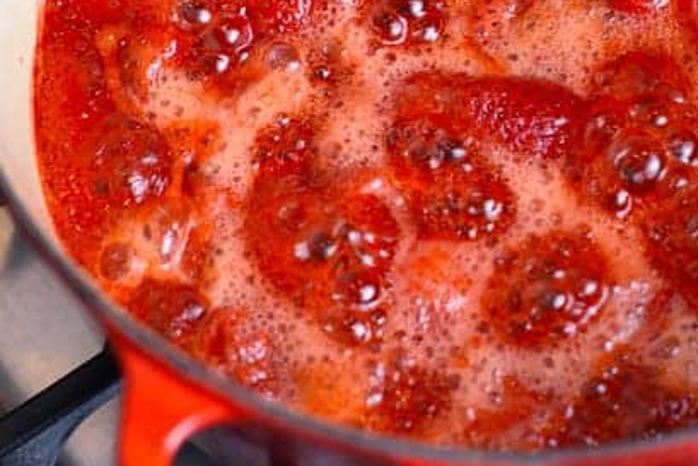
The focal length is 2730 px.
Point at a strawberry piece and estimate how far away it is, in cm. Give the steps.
Position in the image: (499, 110)
Edge pixels: (403, 91), (574, 125)
Size in pixels = sqrt((574 - 403)^2 + (125 - 91)^2) = 174 px
True size ≈ 4.4 cm
Depth = focal length * true size / size in pixels = 2730 * 4.4 / 174 = 69.0 cm
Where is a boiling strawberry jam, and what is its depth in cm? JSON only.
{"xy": [507, 93], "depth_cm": 69.0}
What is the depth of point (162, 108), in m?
0.69
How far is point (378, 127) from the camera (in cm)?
69.2
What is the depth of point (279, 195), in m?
0.68
